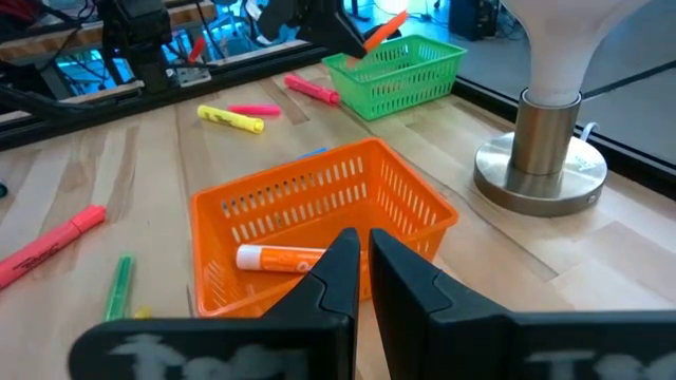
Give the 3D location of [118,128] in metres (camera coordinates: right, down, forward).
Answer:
(-0.325, -0.088, 0.509)

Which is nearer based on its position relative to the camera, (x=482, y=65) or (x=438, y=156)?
(x=438, y=156)

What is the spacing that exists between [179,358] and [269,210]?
24.3cm

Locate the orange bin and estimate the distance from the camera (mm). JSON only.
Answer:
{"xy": [318, 201], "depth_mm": 284}

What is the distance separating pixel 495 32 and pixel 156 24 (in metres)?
3.371

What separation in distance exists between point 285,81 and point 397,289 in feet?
1.682

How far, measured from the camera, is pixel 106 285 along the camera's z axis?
26.8cm

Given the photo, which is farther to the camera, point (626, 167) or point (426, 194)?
point (626, 167)

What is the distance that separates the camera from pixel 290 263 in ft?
0.797

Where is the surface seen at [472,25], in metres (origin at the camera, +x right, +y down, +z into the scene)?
(1.212, -1.434, 3.031)

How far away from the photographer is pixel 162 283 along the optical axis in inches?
10.38

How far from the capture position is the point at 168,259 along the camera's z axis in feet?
0.926

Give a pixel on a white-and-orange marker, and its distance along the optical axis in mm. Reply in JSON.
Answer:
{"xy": [277, 257], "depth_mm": 246}

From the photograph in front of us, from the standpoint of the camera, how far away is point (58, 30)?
126.0cm

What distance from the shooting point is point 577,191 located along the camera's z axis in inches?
10.12

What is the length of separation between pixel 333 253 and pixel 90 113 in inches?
23.17

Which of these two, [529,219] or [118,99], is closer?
[529,219]

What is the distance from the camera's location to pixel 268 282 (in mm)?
248

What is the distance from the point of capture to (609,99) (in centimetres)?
203.2
